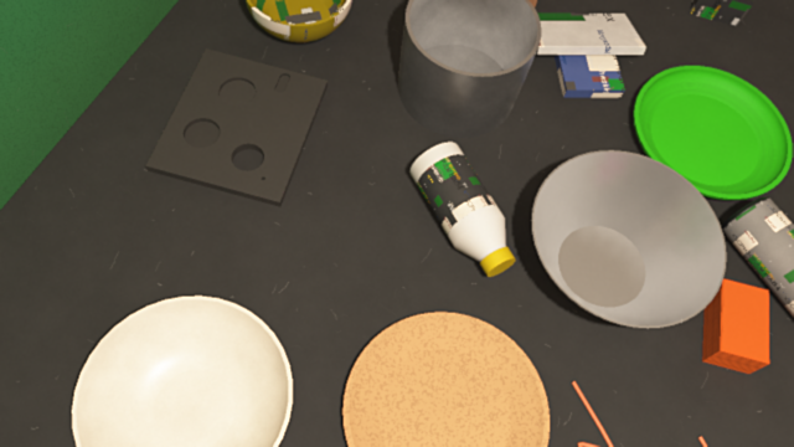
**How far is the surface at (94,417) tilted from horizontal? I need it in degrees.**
58 degrees

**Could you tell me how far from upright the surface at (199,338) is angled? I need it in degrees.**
50 degrees

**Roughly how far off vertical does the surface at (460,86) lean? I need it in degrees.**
0 degrees

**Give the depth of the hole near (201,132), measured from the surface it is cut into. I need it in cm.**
0.6cm

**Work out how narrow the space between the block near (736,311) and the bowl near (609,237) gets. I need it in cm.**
3.1cm

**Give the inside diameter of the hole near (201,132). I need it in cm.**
3.6cm

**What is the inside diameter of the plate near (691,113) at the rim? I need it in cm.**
16.1cm

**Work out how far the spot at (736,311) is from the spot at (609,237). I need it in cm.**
13.1cm

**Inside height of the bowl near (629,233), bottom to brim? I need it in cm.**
6.9cm

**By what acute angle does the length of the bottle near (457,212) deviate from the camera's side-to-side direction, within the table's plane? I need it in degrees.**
62 degrees

